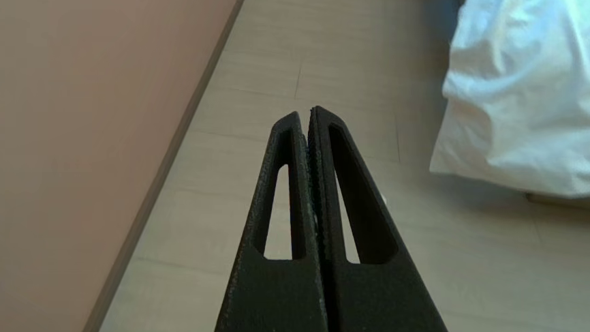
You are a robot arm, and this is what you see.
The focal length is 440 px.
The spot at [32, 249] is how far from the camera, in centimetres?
That's 55 centimetres.
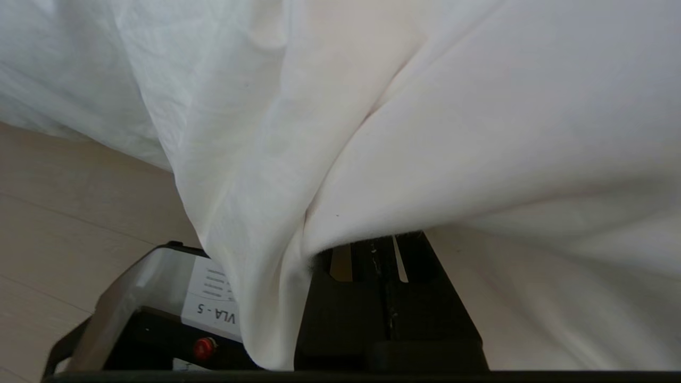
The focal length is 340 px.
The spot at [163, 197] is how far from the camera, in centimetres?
That's 83 centimetres.
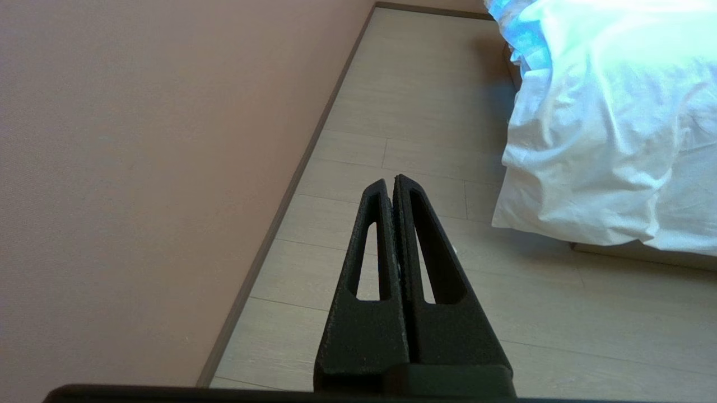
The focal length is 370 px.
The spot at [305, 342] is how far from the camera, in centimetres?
That's 86 centimetres.
